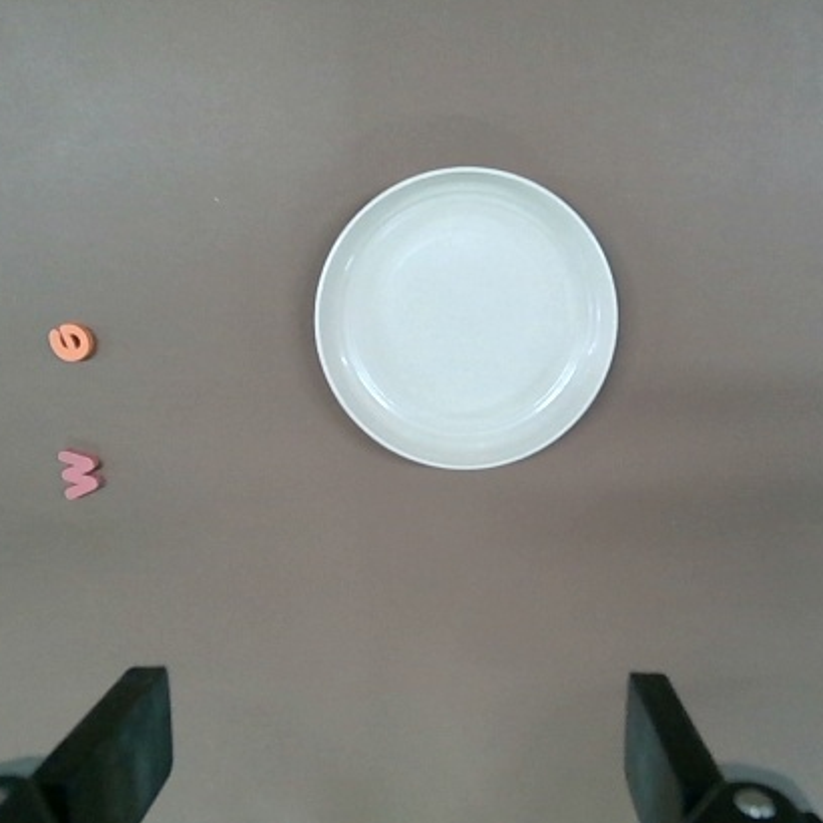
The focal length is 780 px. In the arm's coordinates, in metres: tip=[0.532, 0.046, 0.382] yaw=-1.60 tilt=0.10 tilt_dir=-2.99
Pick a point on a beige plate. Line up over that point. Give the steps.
Beige plate: pixel (466, 318)
Where the gripper would land: (425, 377)
Error right in the picture ≈ 0.028 m
Error up in the picture ≈ 0.041 m
Picture right, in the arm's axes = (cos(yaw), sin(yaw)) = (cos(-1.60), sin(-1.60)) = (-0.029, -1.000)
Picture up, in the arm's axes = (-sin(yaw), cos(yaw)) = (1.000, -0.029)
Move = error right × picture right + error up × picture up = 0.028 × (-0.029, -1.000) + 0.041 × (1.000, -0.029) = (0.040, -0.029) m
Goal = tip + move = (0.532, 0.046) + (0.040, -0.029) = (0.572, 0.017) m
Length of the move = √(0.040² + (-0.029)²) = 0.049 m
Already lined up (within 0.02 m)? 0.049 ≥ 0.02, so no
